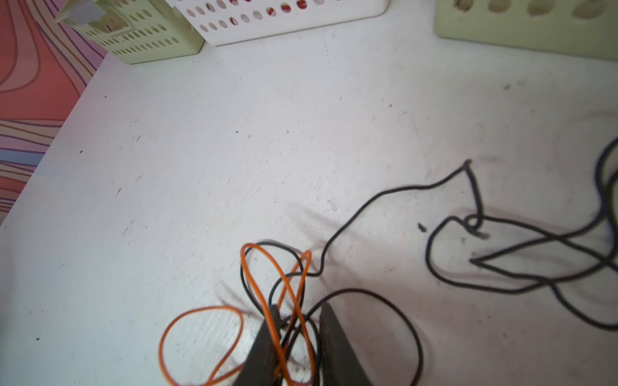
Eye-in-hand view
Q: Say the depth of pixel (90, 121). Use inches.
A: 14.0
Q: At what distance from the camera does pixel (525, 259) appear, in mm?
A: 86
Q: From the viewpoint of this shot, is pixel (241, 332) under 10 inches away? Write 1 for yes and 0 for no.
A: 1
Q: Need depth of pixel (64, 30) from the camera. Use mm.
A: 424
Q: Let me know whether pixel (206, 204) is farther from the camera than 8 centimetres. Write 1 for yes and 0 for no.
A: 1
